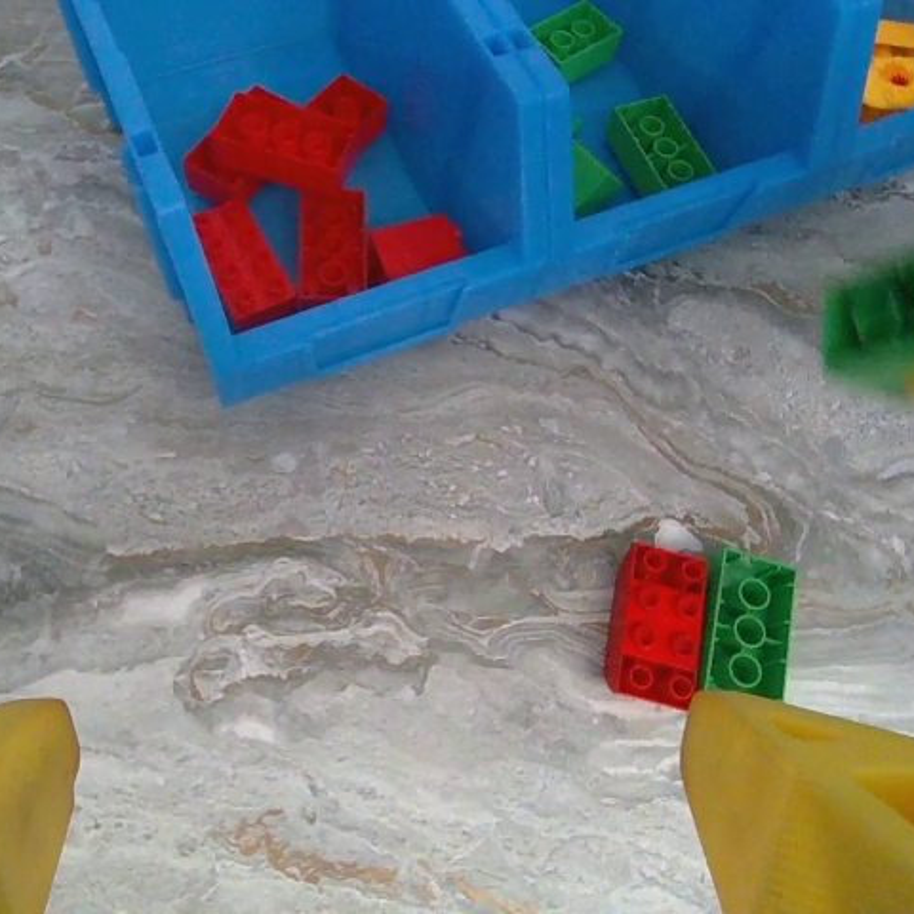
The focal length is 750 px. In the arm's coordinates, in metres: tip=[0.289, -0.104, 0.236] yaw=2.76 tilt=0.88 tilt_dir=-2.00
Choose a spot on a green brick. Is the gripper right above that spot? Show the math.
Green brick: at (749, 625)
Going straight down, the gripper lands at: (349, 780)
Offset right in the picture ~ 0.163 m
Offset up in the picture ~ 0.058 m
Picture right, in the arm's axes = (cos(yaw), sin(yaw)) = (cos(2.76), sin(2.76)) = (-0.928, 0.372)
Picture up, in the arm's axes = (-sin(yaw), cos(yaw)) = (-0.372, -0.928)
Move = offset right * picture right + offset up * picture up = 0.163 * (-0.928, 0.372) + 0.058 * (-0.372, -0.928) = (-0.173, 0.007) m
Target = tip + move = (0.289, -0.104) + (-0.173, 0.007) = (0.116, -0.097) m
Distance to move = sqrt((-0.173)**2 + 0.007**2) = 0.173 m
Lined up (within 0.02 m)? 0.173 >= 0.02, so no
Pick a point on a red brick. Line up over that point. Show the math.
Red brick: at (659, 625)
Going straight down, the gripper lands at: (349, 780)
Offset right in the picture ~ 0.125 m
Offset up in the picture ~ 0.057 m
Picture right, in the arm's axes = (cos(yaw), sin(yaw)) = (cos(2.76), sin(2.76)) = (-0.928, 0.372)
Picture up, in the arm's axes = (-sin(yaw), cos(yaw)) = (-0.372, -0.928)
Move = offset right * picture right + offset up * picture up = 0.125 * (-0.928, 0.372) + 0.057 * (-0.372, -0.928) = (-0.137, -0.006) m
Target = tip + move = (0.289, -0.104) + (-0.137, -0.006) = (0.152, -0.110) m
Distance to move = sqrt((-0.137)**2 + (-0.006)**2) = 0.137 m
Lined up before moving (within 0.02 m)? 0.137 >= 0.02, so no
